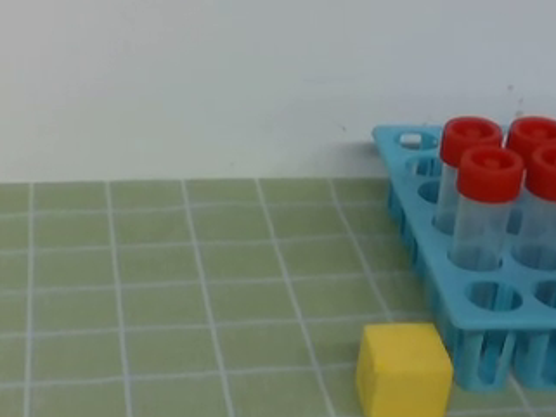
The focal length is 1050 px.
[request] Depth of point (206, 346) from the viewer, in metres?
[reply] 0.533 metres
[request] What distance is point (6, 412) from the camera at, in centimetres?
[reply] 47.9 centimetres
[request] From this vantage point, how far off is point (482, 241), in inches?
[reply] 20.3 inches
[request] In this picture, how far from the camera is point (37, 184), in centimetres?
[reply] 66.4 centimetres
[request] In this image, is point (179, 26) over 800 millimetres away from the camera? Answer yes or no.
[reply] no
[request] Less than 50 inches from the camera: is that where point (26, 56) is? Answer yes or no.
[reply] yes
